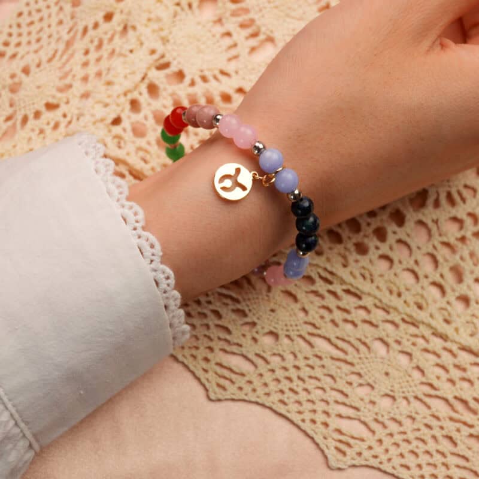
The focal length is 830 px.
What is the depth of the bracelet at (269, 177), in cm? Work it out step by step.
Edge pixels: (174, 107), (305, 272)
True span ≈ 8.0 cm
Span in pixels = sqrt((305 - 174)^2 + (272 - 107)^2) = 211 px
Depth = focal length * true span / span in pixels = 830 * 8.0 / 211 = 31.5 cm
